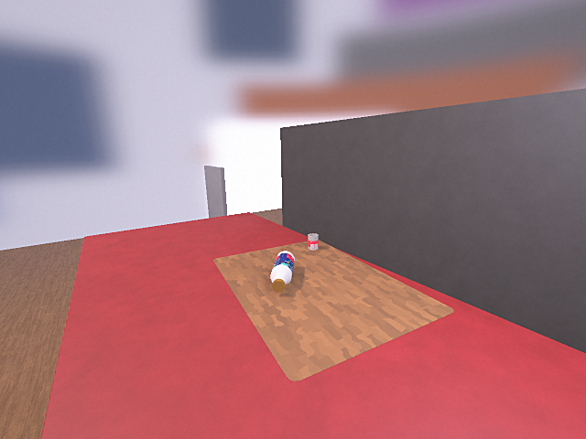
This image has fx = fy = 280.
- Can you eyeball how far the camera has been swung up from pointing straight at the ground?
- 75°
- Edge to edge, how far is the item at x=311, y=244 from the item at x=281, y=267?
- 6.3 inches
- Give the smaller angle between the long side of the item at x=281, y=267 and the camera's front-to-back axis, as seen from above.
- 5°
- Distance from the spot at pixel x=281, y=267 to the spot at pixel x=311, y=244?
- 11.0 inches
